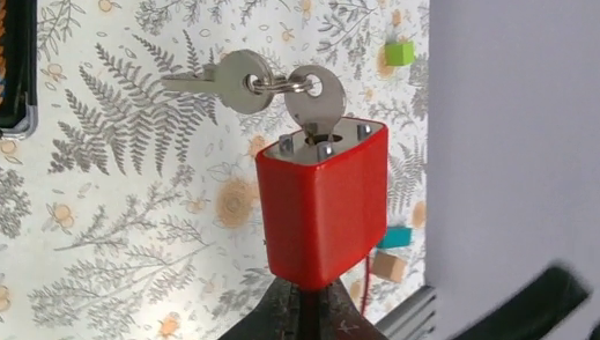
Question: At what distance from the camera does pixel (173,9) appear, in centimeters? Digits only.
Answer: 38.0

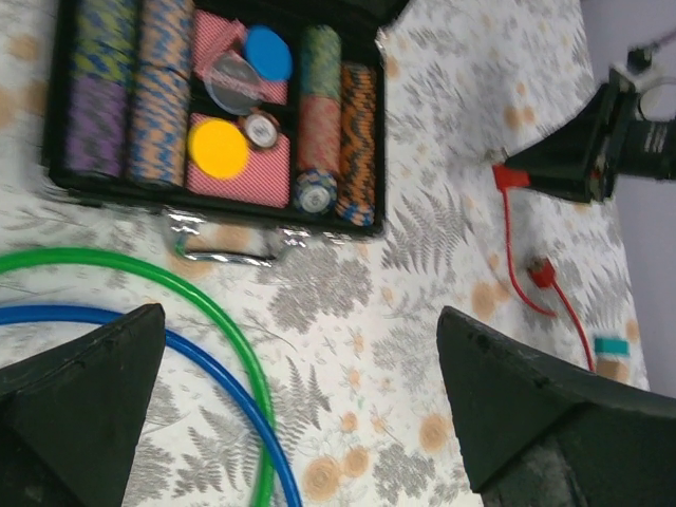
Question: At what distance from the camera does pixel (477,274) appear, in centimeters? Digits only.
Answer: 57.3

